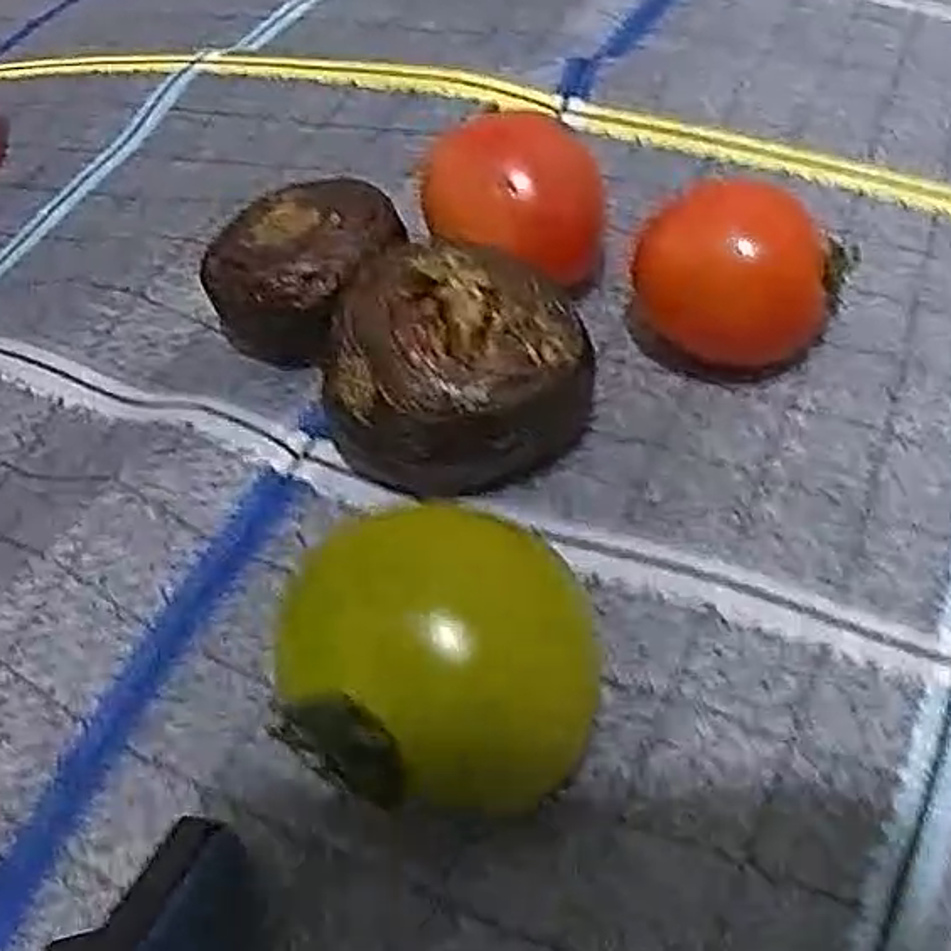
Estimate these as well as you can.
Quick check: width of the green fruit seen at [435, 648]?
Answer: 3.5 cm
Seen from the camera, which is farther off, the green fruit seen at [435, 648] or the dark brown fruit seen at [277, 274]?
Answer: the dark brown fruit
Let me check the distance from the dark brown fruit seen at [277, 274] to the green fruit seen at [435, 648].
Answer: 8.4 cm
